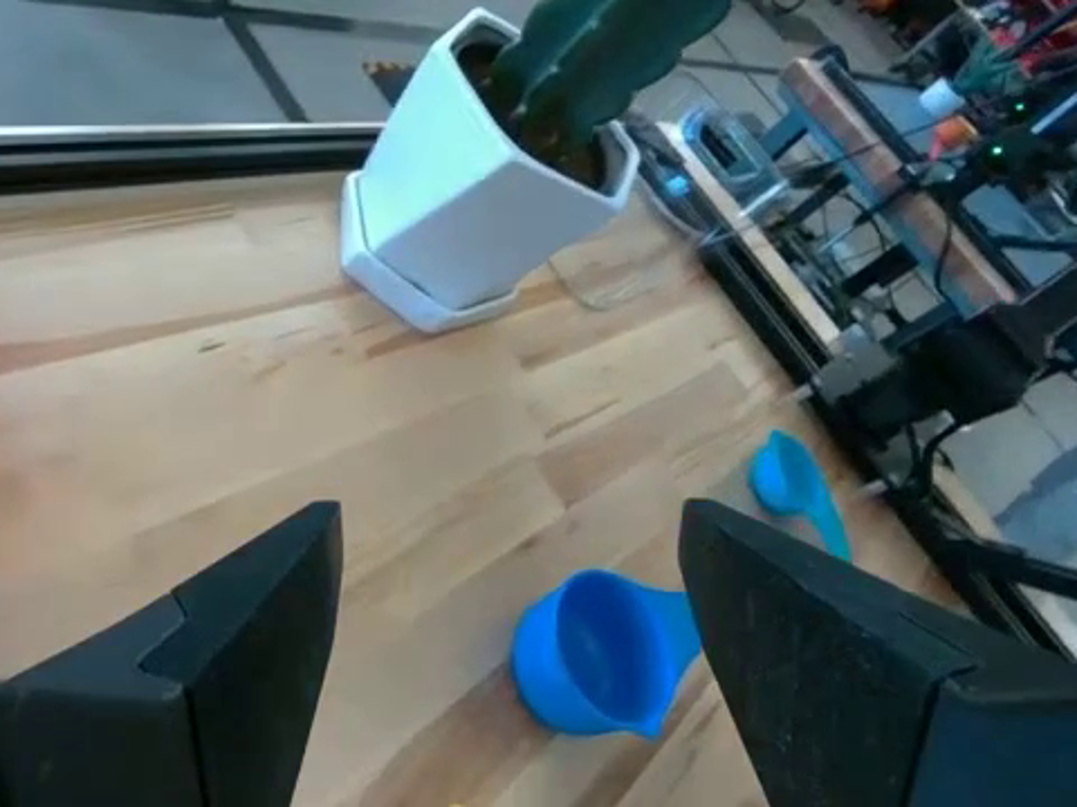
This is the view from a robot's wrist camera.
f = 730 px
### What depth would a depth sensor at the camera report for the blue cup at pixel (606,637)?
roughly 39.0 centimetres

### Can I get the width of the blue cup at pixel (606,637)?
roughly 8.2 centimetres

